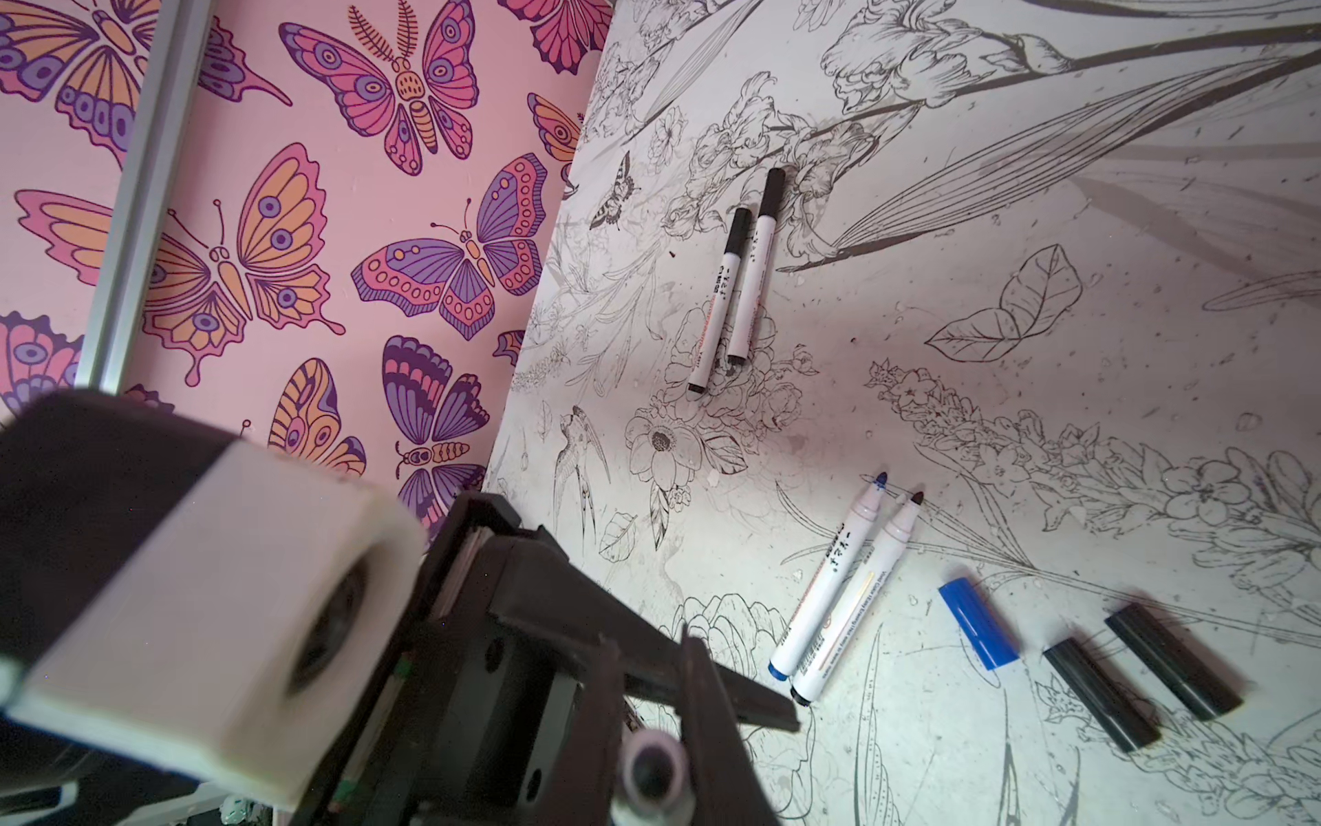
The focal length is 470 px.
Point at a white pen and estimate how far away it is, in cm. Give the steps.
Pixel: (726, 273)
Opposite edges: (695, 391), (744, 208)
Span in pixels = sqrt((744 - 695)^2 + (391 - 208)^2) = 189 px
True span: about 13.7 cm
Depth = focal length * true span / span in pixels = 470 * 13.7 / 189 = 34.1 cm
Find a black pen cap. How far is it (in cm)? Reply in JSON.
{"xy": [1094, 686], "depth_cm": 17.3}
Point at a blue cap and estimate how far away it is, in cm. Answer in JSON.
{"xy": [993, 646], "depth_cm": 19.7}
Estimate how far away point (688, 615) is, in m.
0.336
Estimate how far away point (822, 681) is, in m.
0.249
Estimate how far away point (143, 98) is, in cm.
42.4
